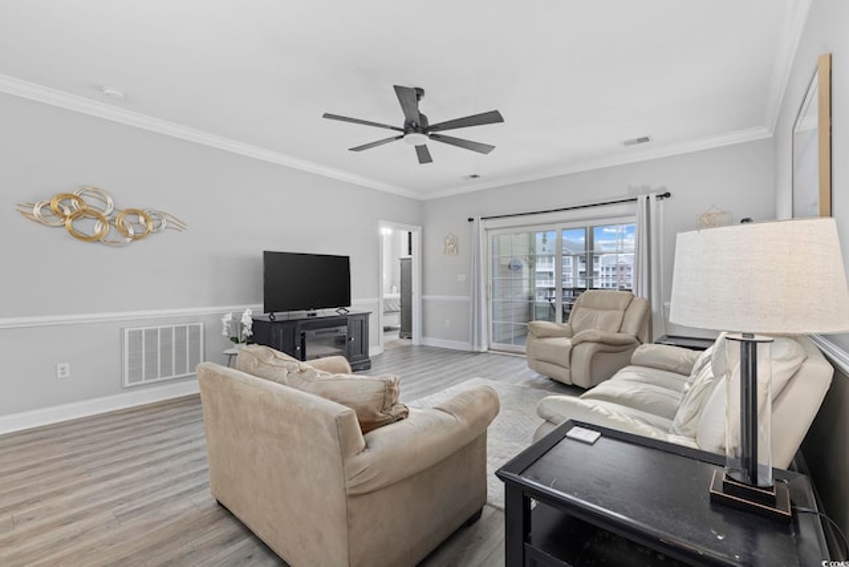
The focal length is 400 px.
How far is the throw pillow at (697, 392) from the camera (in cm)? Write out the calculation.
Opposite edges: (715, 345), (681, 435)
Real span: about 40.6 cm
Apparent span = sqrt((715 - 681)^2 + (435 - 345)^2) = 96 px
Distance = focal length * real span / apparent span = 400 * 40.6 / 96 = 169.2 cm
